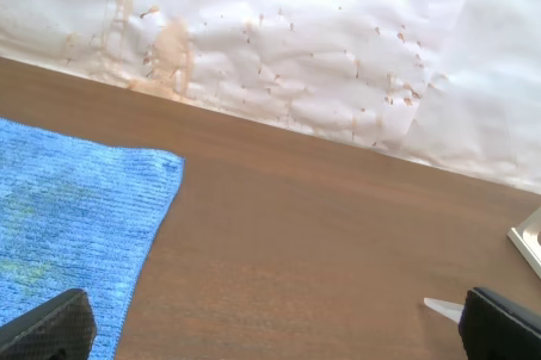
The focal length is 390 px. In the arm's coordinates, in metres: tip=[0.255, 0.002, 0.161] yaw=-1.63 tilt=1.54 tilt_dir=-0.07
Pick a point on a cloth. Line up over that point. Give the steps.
Cloth: pixel (0, 236)
Spot straight below the gripper: below the image
Offset right in the image ≈ -0.181 m
Offset up in the image ≈ 0.158 m
Image right, in the arm's axes = (cos(yaw), sin(yaw)) = (cos(-1.63), sin(-1.63)) = (-0.059, -0.998)
Image up, in the arm's axes = (-sin(yaw), cos(yaw)) = (0.998, -0.059)
Move = offset right × image right + offset up × image up = -0.181 × (-0.059, -0.998) + 0.158 × (0.998, -0.059) = (0.168, 0.171) m
New position = tip + move = (0.255, 0.002) + (0.168, 0.171) = (0.423, 0.173) m
Length of the move = √(0.168² + 0.171²) = 0.240 m
Lined up already (within 0.02 m)? 0.240 ≥ 0.02, so no
